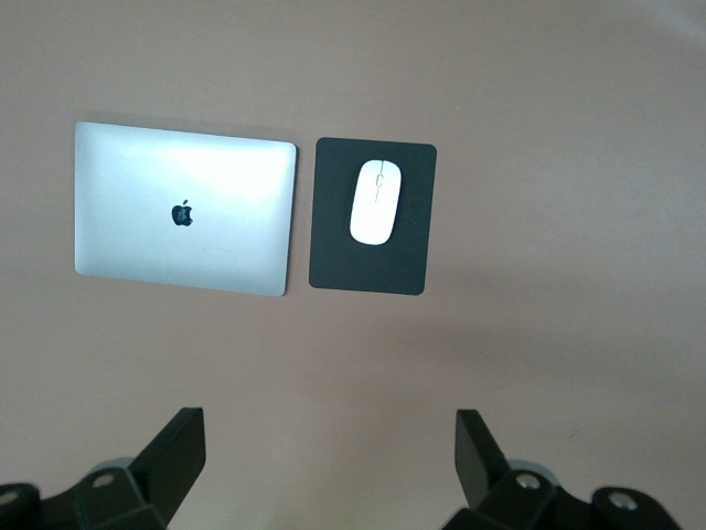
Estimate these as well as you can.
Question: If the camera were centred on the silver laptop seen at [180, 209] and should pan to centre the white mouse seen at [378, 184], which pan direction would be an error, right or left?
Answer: left

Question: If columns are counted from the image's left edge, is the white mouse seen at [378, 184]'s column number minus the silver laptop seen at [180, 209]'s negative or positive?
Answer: positive

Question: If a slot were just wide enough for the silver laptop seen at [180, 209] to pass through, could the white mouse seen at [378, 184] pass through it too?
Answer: yes

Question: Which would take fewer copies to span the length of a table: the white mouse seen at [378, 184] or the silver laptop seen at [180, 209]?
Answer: the silver laptop

